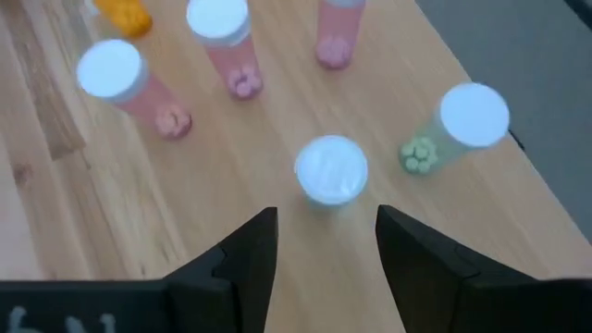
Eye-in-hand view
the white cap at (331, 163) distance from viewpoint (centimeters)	11.0
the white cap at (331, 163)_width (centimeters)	2.6
